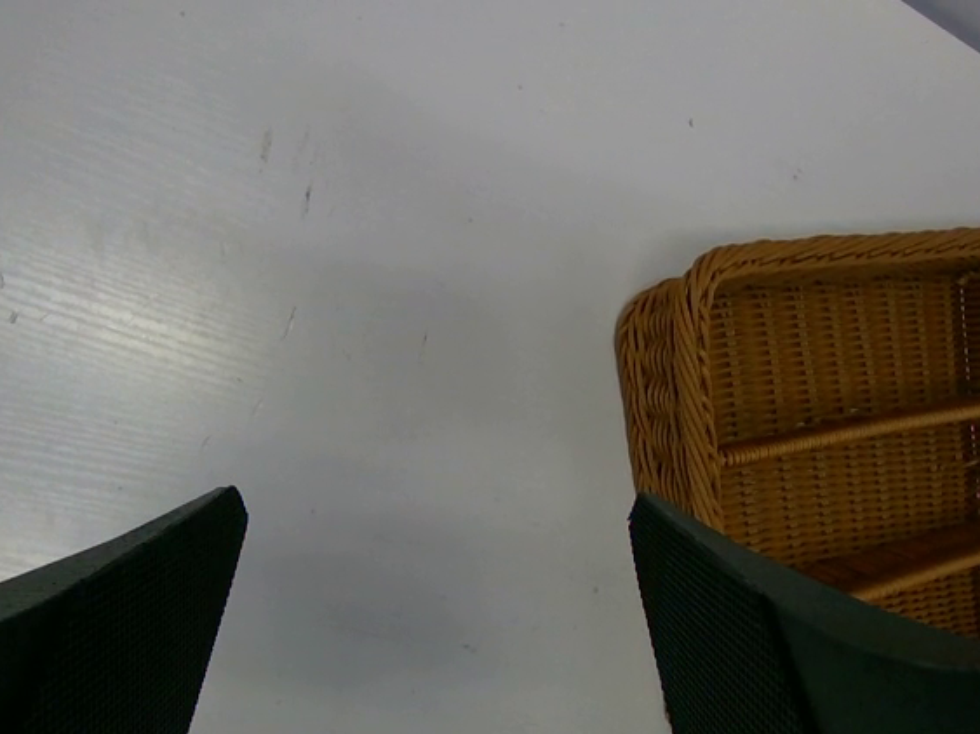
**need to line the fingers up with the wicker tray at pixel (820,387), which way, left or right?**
right

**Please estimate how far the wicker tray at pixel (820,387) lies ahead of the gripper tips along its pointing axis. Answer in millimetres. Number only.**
200

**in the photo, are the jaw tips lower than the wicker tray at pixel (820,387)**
yes

